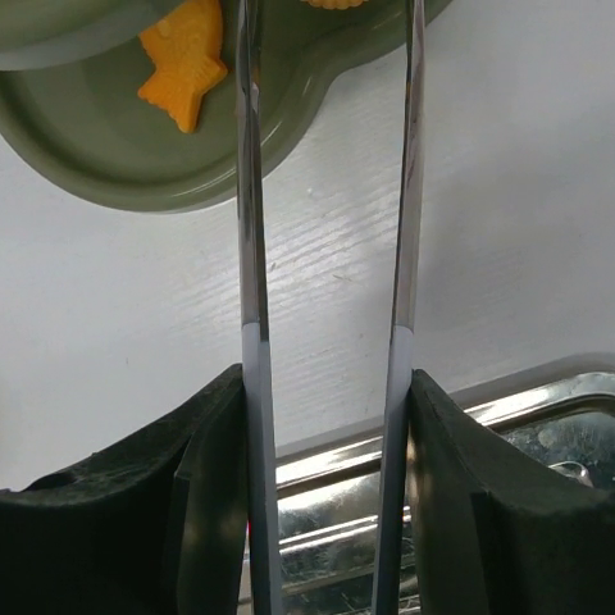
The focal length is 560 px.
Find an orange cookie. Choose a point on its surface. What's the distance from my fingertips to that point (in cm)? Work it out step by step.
Where the fingertips would meet: at (333, 375), depth ≈ 14.9 cm
Orange cookie: at (182, 39), depth ≈ 21.9 cm
Forward = object depth - fingertip depth = 21.9 - 14.9 = 7.0 cm
Right of the fingertips ≈ -6.2 cm
Down from the fingertips ≈ -12.6 cm
Total distance = sqrt(forward^2 + right^2 + down^2) = sqrt(7.0^2 + (-6.2)^2 + (-12.6)^2) = 15.7 cm
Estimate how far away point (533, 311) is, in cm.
23.1
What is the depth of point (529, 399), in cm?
22.9
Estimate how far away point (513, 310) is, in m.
0.232
